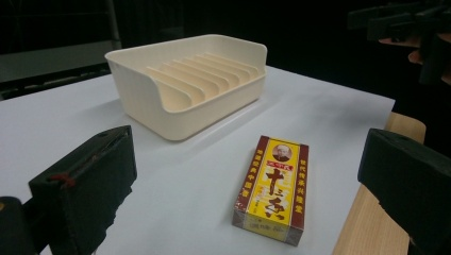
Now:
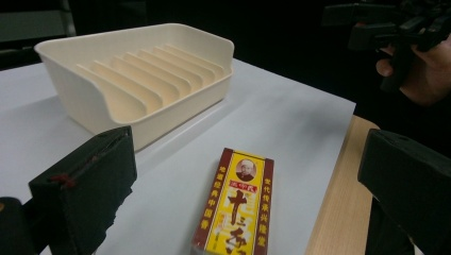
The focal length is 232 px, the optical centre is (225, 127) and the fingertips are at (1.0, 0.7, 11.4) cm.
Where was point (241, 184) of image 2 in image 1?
[277, 163]
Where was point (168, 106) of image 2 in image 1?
[210, 100]
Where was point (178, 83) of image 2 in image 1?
[217, 81]
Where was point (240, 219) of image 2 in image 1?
[278, 191]
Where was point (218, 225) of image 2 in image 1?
[257, 195]
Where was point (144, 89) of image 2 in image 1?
[189, 86]
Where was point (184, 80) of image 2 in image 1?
[223, 78]
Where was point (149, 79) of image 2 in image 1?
[192, 79]
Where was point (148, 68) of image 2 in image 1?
[191, 71]
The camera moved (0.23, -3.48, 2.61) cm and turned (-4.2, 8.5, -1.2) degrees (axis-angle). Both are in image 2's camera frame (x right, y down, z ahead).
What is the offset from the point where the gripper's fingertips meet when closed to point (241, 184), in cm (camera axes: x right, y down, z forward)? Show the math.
Same point in image 1: (277, 163)
Lens distortion: small
Corrected for the turn = (277, 163) rotated by (4.2, -8.5, 1.2) degrees = (241, 146)
Shift in y = 146 − 184 = -38 px
Pixels from centre = 146 − 127 = 19 px
Depth = (focal length × move down − pixels from centre × move ahead) / shift = (232 × (-3.48) − 19 × 2.61) / (-38) = (-807.36 − 49.59) / (-38) = -856.95 / (-38) = 22.6 cm
Right of the camera = (x − centre x) × depth / focal length = (241 − 225) × 22.6 / 232 = 1.6 cm
Down from the camera = (y − centre y) × depth / focal length = (184 − 127) × 22.6 / 232 = 5.6 cm
From the fingertips = (right, down, depth) − fingertips = (1.6, 5.6, 22.6) − (1.0, 0.7, 11.4) = (0.6, 4.9, 11.2) cm
Is that point where the fingertips would close? no
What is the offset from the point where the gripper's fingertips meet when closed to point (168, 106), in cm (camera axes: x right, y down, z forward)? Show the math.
Same point in image 1: (210, 100)
Lens distortion: small
Corrected for the turn = (210, 100) rotated by (4.2, -8.5, 1.2) degrees = (175, 81)
Shift in y = 81 − 106 = -25 px
Pixels from centre = 81 − 127 = -46 px
Depth = (focal length × move down − pixels from centre × move ahead) / shift = (232 × (-3.48) − (-46) × 2.61) / (-25) = (-807.36 − (-120.06)) / (-25) = -687.3 / (-25) = 27.5 cm
Right of the camera = (x − centre x) × depth / focal length = (168 − 225) × 27.5 / 232 = -6.8 cm
Down from the camera = (y − centre y) × depth / focal length = (106 − 127) × 27.5 / 232 = -2.5 cm
From the fingertips = (right, down, depth) − fingertips = (-6.8, -2.5, 27.5) − (1.0, 0.7, 11.4) = (-7.8, -3.2, 16.1) cm
Is that point where the fingertips would close? no
